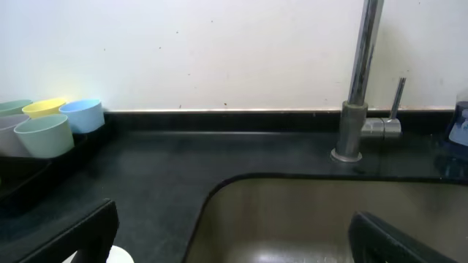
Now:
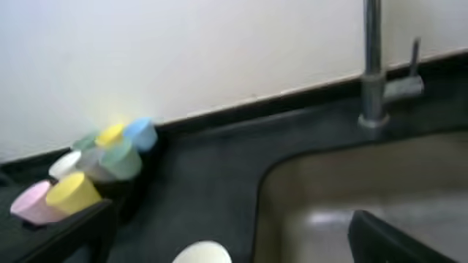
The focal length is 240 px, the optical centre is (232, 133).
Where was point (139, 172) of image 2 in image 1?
[63, 153]
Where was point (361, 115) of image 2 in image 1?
[334, 149]
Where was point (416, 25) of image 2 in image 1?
[397, 75]
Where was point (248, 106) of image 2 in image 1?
[217, 115]
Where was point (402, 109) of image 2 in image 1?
[374, 153]
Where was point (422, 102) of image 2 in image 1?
[394, 150]
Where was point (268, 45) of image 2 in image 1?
[253, 54]
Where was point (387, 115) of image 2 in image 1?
[359, 154]
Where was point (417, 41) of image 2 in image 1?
[402, 79]
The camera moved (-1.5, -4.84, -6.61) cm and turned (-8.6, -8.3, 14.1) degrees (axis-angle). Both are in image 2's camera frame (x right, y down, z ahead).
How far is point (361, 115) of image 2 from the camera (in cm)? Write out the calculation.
Same point in image 1: (334, 149)
Lens distortion: small
Corrected for the turn = (334, 149) rotated by (8.6, 8.3, -14.1) degrees = (375, 81)
Shift in y = 81 - 115 = -34 px
Pixels from centre = 81 - 133 = -52 px
Depth = (focal length × move down - pixels from centre × move ahead) / shift = (240 × (-4.84) - (-52) × (-6.61)) / (-34) = (-1161.6 - 343.72) / (-34) = -1505.32 / (-34) = 44.3 cm
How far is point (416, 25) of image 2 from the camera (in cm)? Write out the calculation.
Same point in image 1: (397, 75)
Lens distortion: small
Corrected for the turn = (397, 75) rotated by (8.6, 8.3, -14.1) degrees = (439, -26)
Shift in y = -26 - 25 = -51 px
Pixels from centre = -26 - 133 = -159 px
Depth = (focal length × move down - pixels from centre × move ahead) / shift = (240 × (-4.84) - (-159) × (-6.61)) / (-51) = (-1161.6 - 1050.99) / (-51) = -2212.59 / (-51) = 43.4 cm
